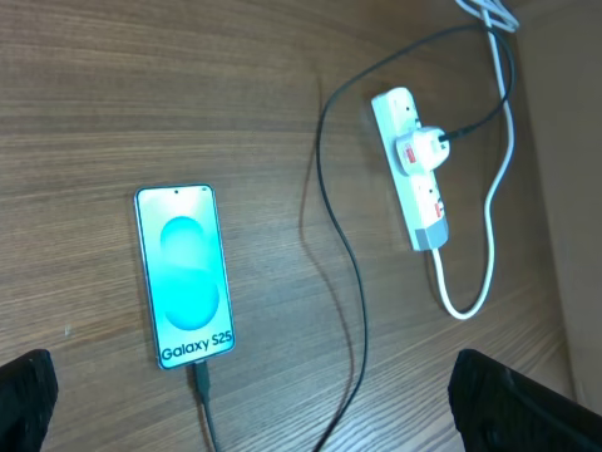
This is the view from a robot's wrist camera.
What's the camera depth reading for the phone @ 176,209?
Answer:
about 13.2 in
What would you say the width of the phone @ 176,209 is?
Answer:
about 2.7 in
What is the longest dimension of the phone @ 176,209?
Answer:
about 5.6 in
